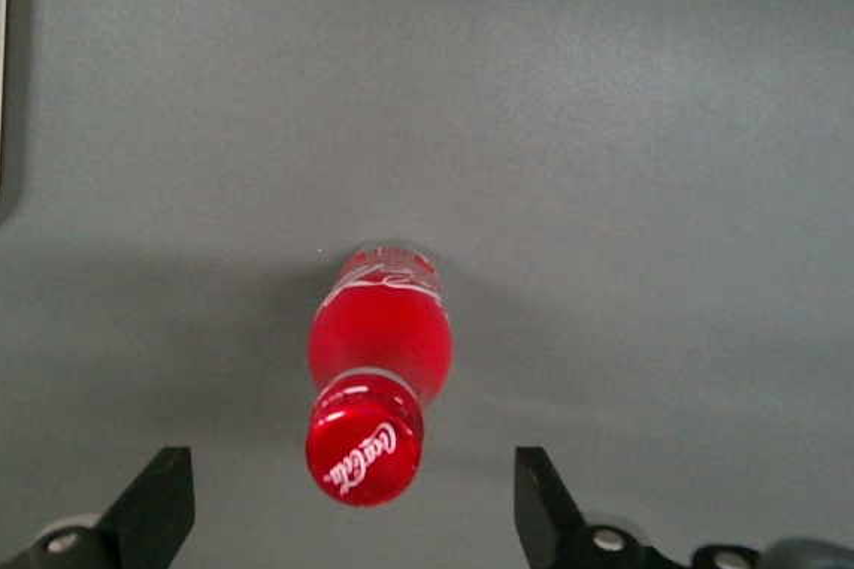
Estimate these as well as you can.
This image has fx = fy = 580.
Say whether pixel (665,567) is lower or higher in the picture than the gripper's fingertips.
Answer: lower
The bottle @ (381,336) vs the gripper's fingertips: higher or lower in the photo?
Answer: higher
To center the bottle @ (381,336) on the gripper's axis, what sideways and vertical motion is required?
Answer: right by 0.9 centimeters, then up by 2.8 centimeters
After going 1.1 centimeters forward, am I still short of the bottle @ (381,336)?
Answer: yes
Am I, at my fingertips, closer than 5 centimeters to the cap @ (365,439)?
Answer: yes
